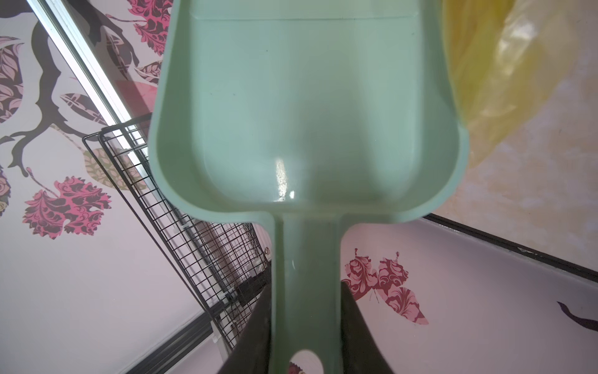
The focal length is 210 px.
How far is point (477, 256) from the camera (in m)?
0.409
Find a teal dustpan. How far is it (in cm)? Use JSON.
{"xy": [308, 135], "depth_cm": 13.1}
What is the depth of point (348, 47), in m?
0.131
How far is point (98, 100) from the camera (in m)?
0.272
